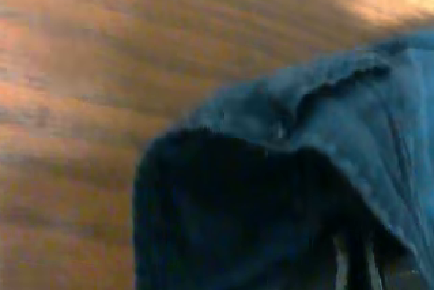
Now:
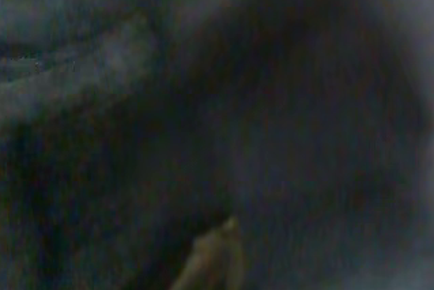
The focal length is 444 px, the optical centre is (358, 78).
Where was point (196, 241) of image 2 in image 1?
on the gripper
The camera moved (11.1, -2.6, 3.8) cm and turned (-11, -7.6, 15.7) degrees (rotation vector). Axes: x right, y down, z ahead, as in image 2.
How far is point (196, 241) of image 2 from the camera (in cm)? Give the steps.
Match in image 1: it moves with the camera, so can't triangulate
Depth by eye ≈ 7.6 cm
